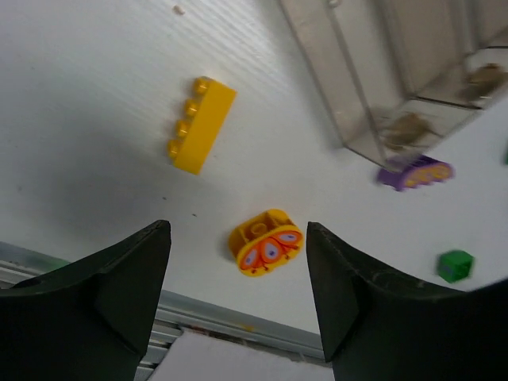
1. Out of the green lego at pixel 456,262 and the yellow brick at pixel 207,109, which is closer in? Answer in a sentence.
Of the two, the green lego at pixel 456,262 and the yellow brick at pixel 207,109, the one nearest the camera is the yellow brick.
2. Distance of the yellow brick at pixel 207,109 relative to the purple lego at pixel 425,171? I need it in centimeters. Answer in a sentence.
The purple lego at pixel 425,171 and the yellow brick at pixel 207,109 sit about 20.9cm from each other.
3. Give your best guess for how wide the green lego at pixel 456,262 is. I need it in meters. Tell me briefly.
Measured across, the green lego at pixel 456,262 comes to 0.041m.
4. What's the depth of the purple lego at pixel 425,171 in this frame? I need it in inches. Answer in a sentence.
Looking through the camera, the purple lego at pixel 425,171 is about 11.2in away.
